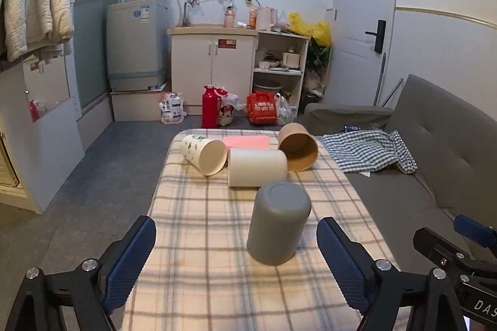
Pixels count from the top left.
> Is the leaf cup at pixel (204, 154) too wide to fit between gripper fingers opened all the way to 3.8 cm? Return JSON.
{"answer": true}
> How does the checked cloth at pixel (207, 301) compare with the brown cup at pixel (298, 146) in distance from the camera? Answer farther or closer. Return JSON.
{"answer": "closer"}
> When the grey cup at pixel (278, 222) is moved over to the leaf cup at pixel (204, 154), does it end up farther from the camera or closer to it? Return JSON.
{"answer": "farther"}
